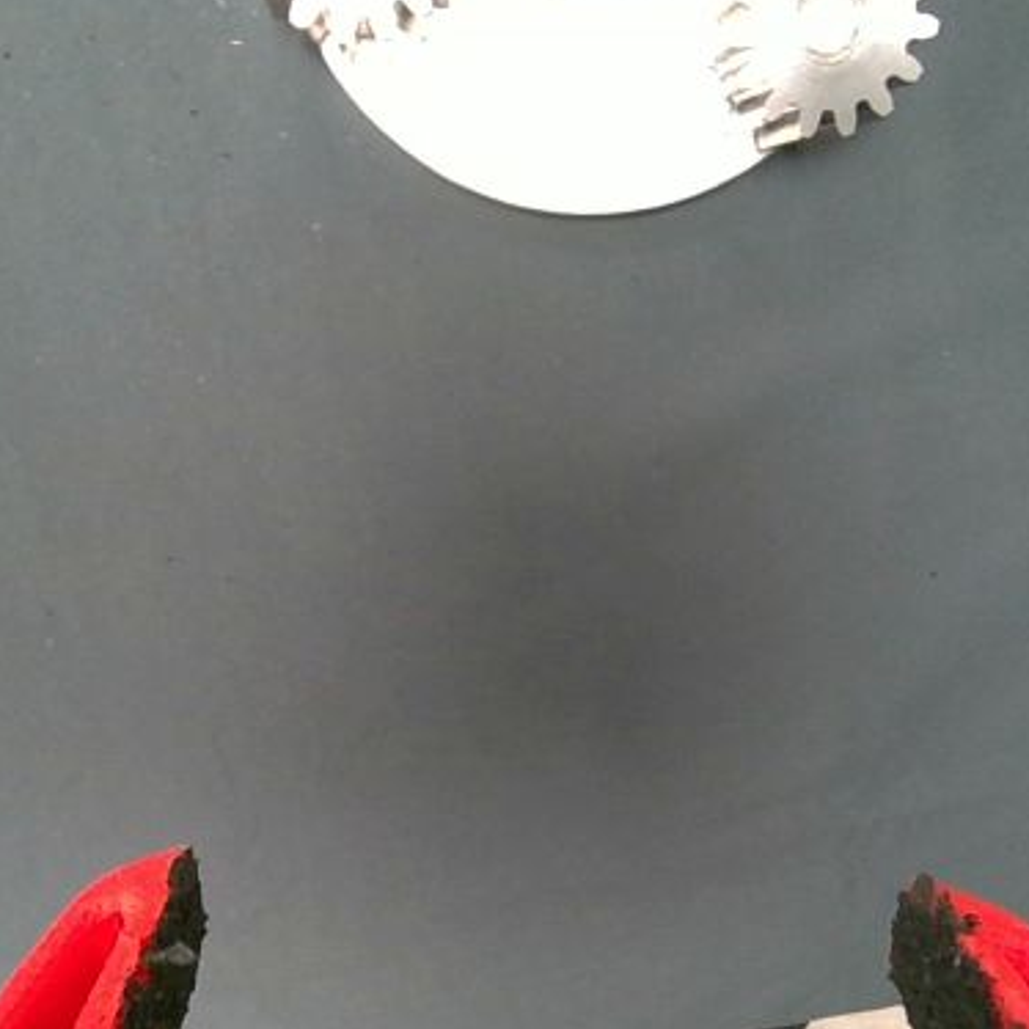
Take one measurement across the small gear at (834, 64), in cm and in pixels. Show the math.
Real span ~ 4.5 cm
Endpoints: (719, 64), (920, 64)
Apparent span = 920 - 719 = 201 px
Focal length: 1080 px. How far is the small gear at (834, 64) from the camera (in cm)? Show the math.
Distance from the camera = focal length * real span / apparent span = 1080 * 4.5 / 201 = 24.2 cm
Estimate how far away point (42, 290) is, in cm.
24.9
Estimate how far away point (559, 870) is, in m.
0.32
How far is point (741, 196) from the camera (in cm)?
25.1
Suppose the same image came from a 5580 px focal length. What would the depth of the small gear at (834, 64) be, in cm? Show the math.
Distance from the camera = focal length * real span / apparent span = 5580 * 4.5 / 201 = 124.9 cm
